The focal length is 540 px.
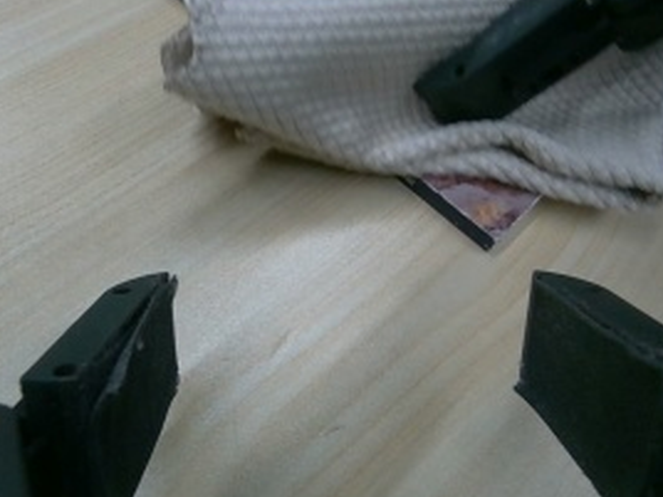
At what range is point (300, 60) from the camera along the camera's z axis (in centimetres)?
11.4

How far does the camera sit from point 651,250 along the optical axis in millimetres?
149

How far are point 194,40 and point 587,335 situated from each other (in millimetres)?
86

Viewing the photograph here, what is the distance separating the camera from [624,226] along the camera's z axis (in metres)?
0.152

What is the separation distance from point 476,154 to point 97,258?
0.322 feet

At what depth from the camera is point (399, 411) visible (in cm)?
11.9

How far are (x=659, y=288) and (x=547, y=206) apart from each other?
35mm

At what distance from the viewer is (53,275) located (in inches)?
4.83

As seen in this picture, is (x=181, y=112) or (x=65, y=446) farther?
(x=181, y=112)

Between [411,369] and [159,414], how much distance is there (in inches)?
2.40

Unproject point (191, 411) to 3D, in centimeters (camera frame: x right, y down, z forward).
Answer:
(-3.0, 3.5, 11.3)

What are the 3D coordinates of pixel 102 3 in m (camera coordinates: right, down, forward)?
(-0.072, -0.077, 0.167)

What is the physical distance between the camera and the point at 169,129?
147 millimetres

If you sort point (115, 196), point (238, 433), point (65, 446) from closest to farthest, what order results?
point (65, 446)
point (238, 433)
point (115, 196)

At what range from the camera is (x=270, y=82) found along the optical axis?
113 millimetres

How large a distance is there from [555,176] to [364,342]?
68mm

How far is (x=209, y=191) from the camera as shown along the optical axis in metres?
0.139

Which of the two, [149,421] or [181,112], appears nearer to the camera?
[149,421]

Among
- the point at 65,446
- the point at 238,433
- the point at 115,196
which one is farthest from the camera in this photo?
the point at 115,196

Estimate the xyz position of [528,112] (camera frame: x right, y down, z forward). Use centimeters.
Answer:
(5.1, -3.5, 14.2)

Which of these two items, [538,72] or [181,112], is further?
[181,112]

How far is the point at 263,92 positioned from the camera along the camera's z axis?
0.113 meters

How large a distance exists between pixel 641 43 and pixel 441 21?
4.4cm
